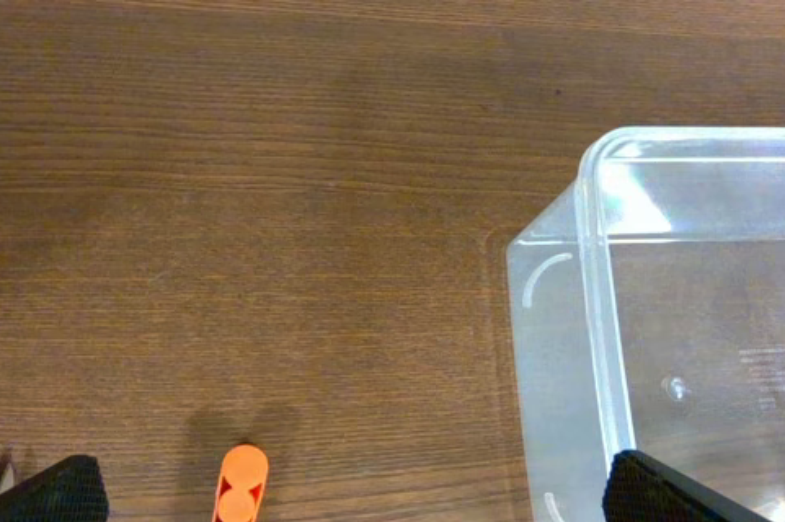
Please estimate the fingertips' distance from the orange strip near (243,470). Measure in mm. A rough figure will do. Format: JSON

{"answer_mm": 138}

The container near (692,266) is how far from the camera (mm)? A rough figure will do. Format: JSON

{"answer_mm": 288}

Is the target, the container, left or right of where the fingers are? Format: JSON

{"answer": "right"}

